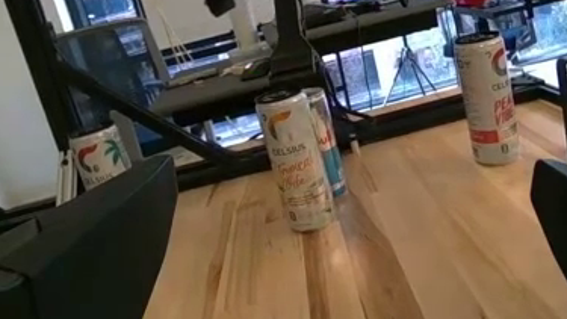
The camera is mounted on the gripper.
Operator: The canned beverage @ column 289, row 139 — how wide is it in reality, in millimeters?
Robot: 53 mm
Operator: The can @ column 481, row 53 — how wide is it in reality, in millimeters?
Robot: 55 mm
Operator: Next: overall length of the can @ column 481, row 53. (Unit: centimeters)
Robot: 16.2 cm
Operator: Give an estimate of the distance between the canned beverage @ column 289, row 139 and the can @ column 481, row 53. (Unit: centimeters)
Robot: 24.1 cm
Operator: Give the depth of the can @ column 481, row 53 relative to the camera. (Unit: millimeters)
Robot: 564 mm
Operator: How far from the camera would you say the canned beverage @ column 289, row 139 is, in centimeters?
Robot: 52.3 cm
